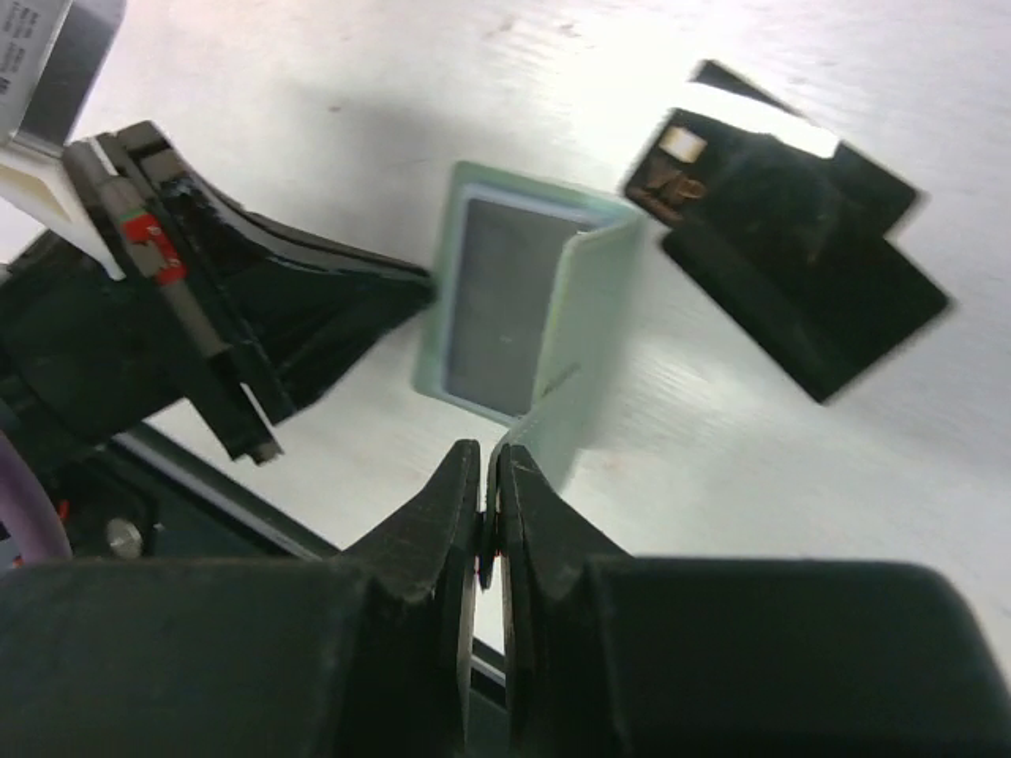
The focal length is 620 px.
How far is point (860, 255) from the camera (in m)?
0.21
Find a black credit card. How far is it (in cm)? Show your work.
Location: (777, 213)
Edge pixels: (676, 109), (907, 336)
Apparent span = √((907 - 676)² + (336 - 109)²) = 324 px
Actual span ≈ 11.1 cm
Depth = focal length × actual span / apparent span = 620 × 11.1 / 324 = 21.2 cm
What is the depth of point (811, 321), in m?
0.22
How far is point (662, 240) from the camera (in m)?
0.23
